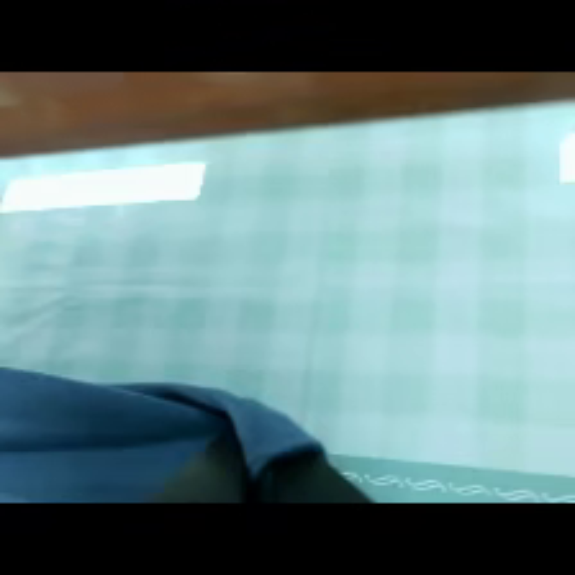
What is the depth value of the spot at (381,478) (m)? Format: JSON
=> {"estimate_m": 0.522}
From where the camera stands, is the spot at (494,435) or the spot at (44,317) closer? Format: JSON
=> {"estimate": "spot at (494,435)"}
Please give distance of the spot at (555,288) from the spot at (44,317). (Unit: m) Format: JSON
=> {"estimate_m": 0.562}
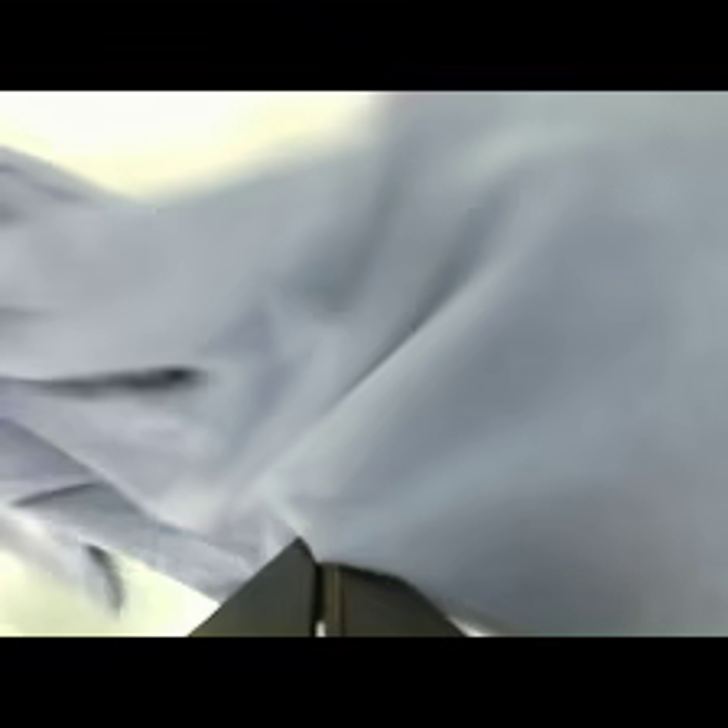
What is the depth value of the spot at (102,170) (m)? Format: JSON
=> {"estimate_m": 0.288}
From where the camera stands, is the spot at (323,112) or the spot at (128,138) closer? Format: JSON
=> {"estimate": "spot at (323,112)"}
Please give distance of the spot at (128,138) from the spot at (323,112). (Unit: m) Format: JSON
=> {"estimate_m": 0.090}
